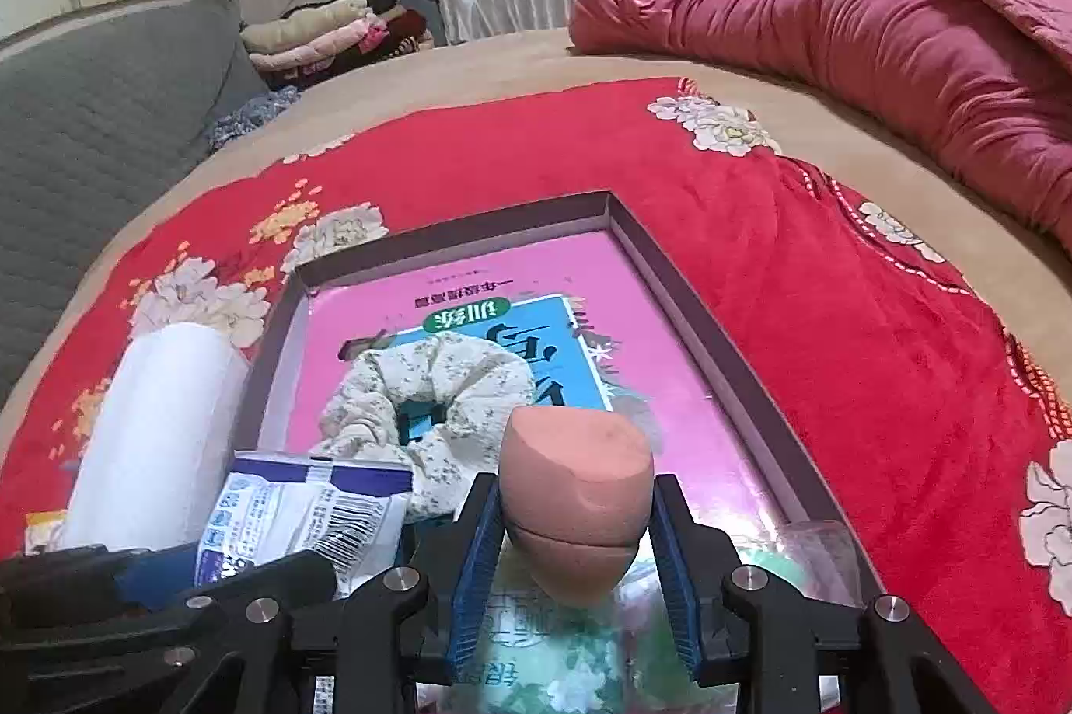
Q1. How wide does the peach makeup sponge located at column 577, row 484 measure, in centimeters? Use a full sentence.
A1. To fit around the peach makeup sponge located at column 577, row 484, the fingers should spread 3.5 centimeters.

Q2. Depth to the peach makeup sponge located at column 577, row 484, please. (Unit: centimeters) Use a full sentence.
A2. The peach makeup sponge located at column 577, row 484 has a depth from the camera of 10.2 centimeters.

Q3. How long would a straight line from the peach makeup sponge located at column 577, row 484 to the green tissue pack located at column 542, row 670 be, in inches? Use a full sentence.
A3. Between the peach makeup sponge located at column 577, row 484 and the green tissue pack located at column 542, row 670, the distance is 2.3 inches.

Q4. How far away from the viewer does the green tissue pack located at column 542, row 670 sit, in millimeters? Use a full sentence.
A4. The z-distance from the camera to the green tissue pack located at column 542, row 670 is 111 millimeters.

